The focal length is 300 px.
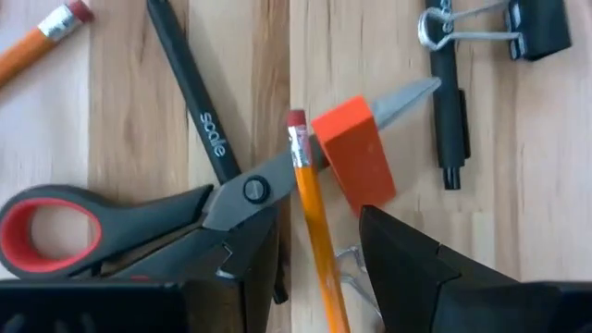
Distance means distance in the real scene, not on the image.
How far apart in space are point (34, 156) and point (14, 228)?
0.101ft

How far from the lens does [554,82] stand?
12.9cm

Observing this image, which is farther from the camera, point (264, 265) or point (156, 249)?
point (156, 249)

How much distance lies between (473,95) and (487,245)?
0.065 meters

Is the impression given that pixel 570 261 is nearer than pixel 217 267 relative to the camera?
No

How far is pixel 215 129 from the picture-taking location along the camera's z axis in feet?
0.398

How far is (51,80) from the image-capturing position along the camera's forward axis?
130mm

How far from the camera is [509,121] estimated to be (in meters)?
0.129

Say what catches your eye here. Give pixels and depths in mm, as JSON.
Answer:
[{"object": "scissors", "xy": [166, 207], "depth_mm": 117}, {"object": "orange eraser block", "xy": [354, 152], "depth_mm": 106}]

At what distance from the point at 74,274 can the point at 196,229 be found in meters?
0.052

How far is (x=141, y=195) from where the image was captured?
0.424 ft

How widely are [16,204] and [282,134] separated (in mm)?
111

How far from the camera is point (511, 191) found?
12.9 cm

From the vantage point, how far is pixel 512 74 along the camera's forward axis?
0.424ft

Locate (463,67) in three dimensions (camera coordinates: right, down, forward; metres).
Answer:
(0.072, -0.044, 0.130)

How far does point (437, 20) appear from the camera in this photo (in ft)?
0.397

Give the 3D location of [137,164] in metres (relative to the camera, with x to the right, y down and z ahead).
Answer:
(-0.070, -0.002, 0.129)
